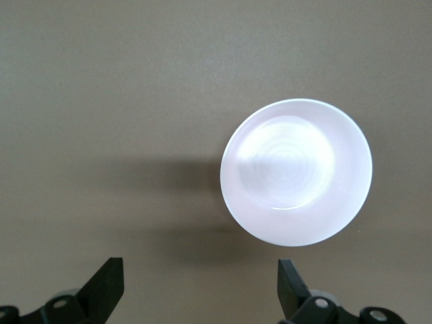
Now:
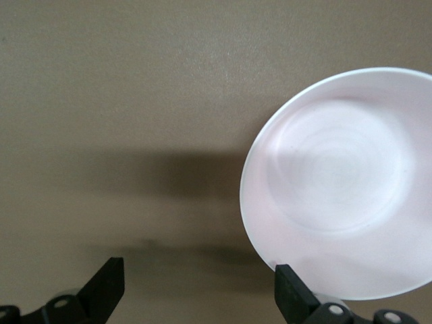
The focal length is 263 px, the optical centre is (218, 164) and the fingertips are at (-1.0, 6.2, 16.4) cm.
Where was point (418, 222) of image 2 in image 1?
[339, 196]
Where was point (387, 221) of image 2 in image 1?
[323, 196]
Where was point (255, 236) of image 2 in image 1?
[238, 216]
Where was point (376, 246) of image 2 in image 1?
[316, 214]
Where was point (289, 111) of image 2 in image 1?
[249, 127]
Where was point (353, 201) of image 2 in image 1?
[300, 186]
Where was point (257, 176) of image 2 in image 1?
[231, 172]
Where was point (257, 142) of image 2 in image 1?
[228, 149]
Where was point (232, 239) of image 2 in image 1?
[211, 220]
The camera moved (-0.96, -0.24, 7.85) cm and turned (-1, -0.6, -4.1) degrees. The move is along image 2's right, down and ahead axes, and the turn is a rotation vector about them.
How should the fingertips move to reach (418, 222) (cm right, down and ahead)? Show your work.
Match in image 1: (339, 196)
Lens distortion: small
Without the rotation = (339, 196) rotated by (1, 0.6, 4.1) degrees = (340, 200)
Shift in x = 340 - 418 = -78 px
Pixels from centre = 340 - 218 = 122 px
Depth = (focal length × move right - pixels from centre × move ahead) / shift = (263 × (-0.96) - 122 × 7.85) / (-78) = (-252.48 - 957.7) / (-78) = -1210.18 / (-78) = 15.5 cm
Right of the camera ≈ 12.0 cm
Down from the camera ≈ 3.4 cm
From the fingertips = (right, down, depth) - fingertips = (12.0, 3.4, 15.5) - (-1.0, 6.2, 16.4) = (13.0, -2.8, -0.9) cm
Between the fingers? no
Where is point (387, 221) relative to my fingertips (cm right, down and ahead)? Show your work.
Match in image 1: (323, 196)
Lens distortion: small
Without the rotation = (323, 196) rotated by (1, 0.6, 4.1) degrees = (324, 199)
Shift in x = 324 - 387 = -63 px
Pixels from centre = 324 - 218 = 106 px
Depth = (focal length × move right - pixels from centre × move ahead) / shift = (263 × (-0.96) - 106 × 7.85) / (-63) = (-252.48 - 832.1) / (-63) = -1084.58 / (-63) = 17.2 cm
Right of the camera ≈ 11.3 cm
Down from the camera ≈ 3.7 cm
From the fingertips = (right, down, depth) - fingertips = (11.3, 3.7, 17.2) - (-1.0, 6.2, 16.4) = (12.3, -2.5, 0.8) cm
Between the fingers? no
